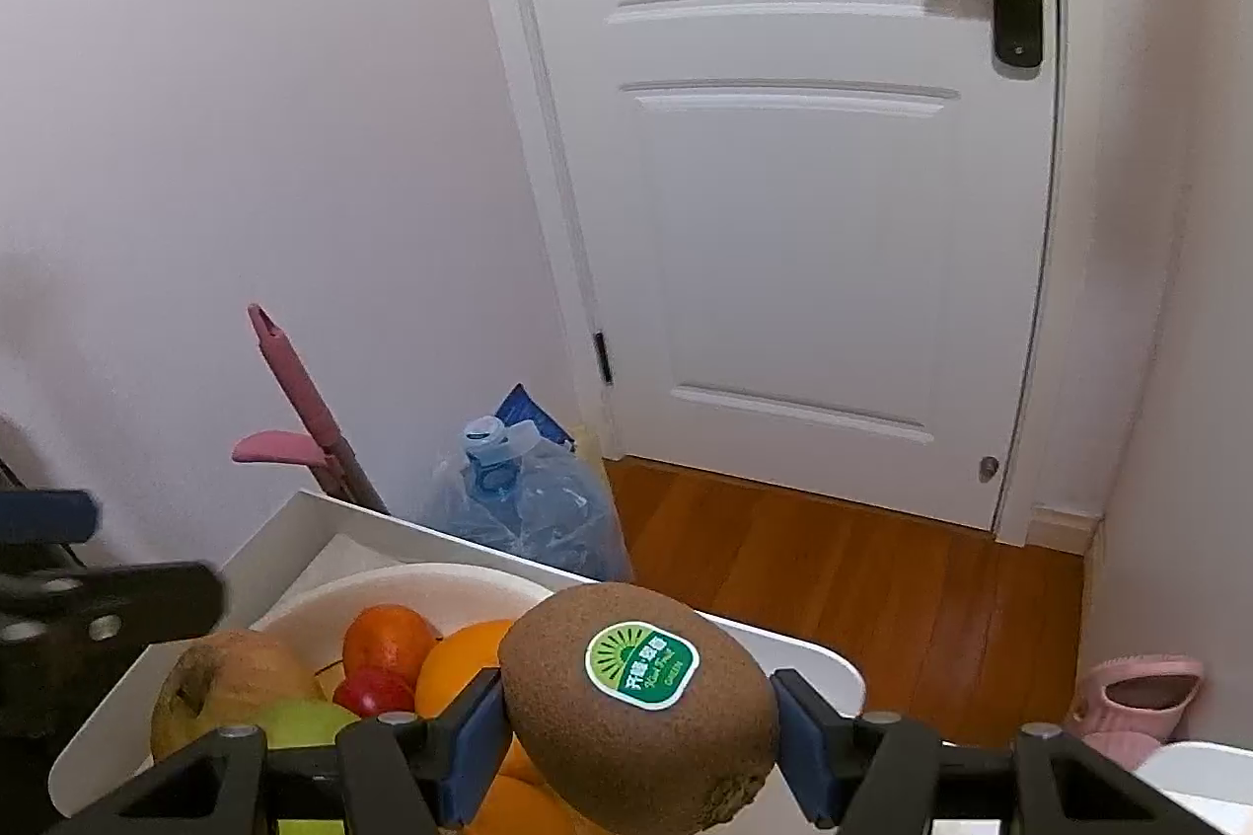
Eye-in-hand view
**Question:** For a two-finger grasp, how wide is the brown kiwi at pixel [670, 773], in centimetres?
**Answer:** I'd say 4.0 cm.

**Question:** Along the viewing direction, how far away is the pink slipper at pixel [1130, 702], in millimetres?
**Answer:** Roughly 507 mm from the viewpoint.

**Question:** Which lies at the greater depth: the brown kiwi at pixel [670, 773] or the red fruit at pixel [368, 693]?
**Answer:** The red fruit is further.

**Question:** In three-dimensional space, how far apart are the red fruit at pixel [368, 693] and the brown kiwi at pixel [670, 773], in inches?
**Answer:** Looks like 6.5 in.

